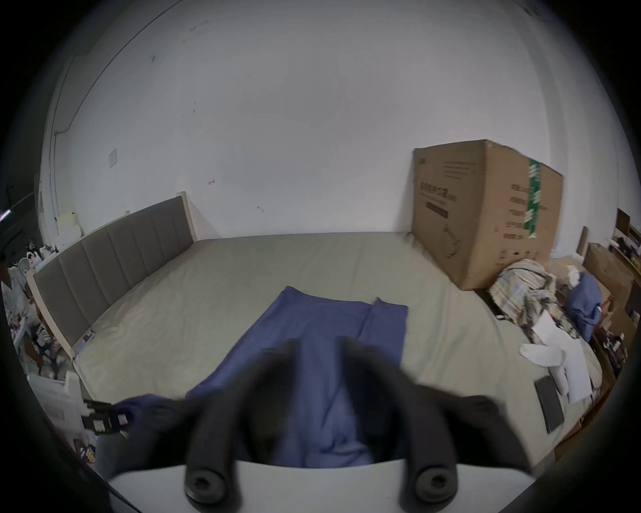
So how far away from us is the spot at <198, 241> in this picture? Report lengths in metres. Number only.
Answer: 1.218
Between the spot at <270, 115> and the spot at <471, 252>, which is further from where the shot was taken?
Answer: spot at <270, 115>
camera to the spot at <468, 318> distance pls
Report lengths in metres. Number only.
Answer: 0.415
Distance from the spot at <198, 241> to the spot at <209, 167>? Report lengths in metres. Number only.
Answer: 0.543
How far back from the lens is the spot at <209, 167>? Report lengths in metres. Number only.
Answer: 1.020
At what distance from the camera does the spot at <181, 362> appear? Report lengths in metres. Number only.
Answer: 0.344
